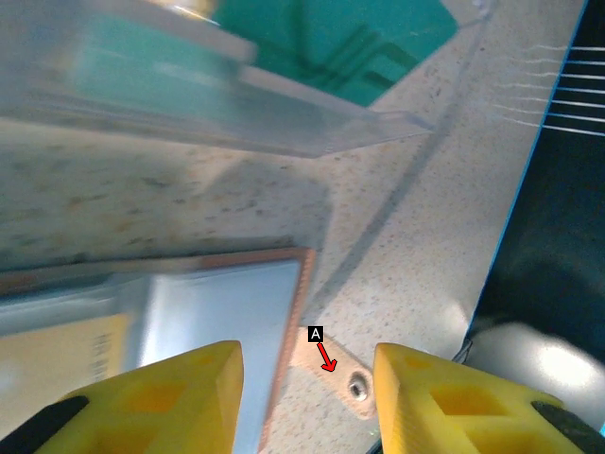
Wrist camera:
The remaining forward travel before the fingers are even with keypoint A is 50 millimeters.
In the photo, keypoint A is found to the right of the gripper.
